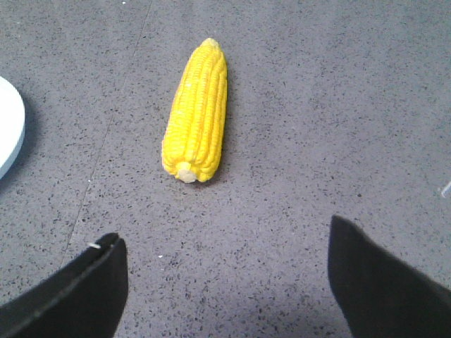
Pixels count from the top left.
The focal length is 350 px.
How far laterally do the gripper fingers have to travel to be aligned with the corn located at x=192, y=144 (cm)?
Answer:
2.9 cm left.
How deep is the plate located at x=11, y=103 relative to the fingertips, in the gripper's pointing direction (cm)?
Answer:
23.5 cm.
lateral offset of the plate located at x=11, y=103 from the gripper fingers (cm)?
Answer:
20.9 cm left.
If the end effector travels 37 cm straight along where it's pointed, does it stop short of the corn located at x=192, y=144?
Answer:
No.
